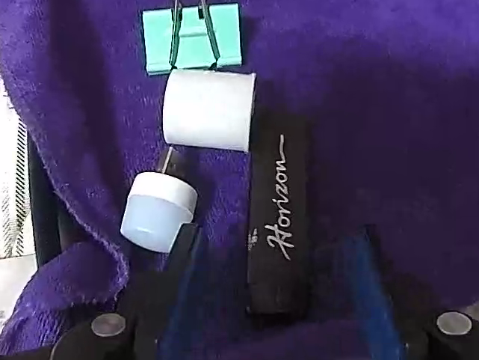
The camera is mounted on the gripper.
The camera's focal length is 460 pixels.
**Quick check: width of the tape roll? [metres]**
About 0.031 m.

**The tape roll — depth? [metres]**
0.158 m, roughly.

